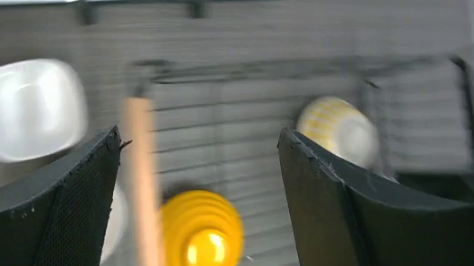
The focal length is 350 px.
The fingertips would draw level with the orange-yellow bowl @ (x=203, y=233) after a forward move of 5 centimetres.
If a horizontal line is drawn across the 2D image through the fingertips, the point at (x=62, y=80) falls above it.
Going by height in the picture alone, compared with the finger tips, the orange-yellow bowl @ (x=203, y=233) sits lower.
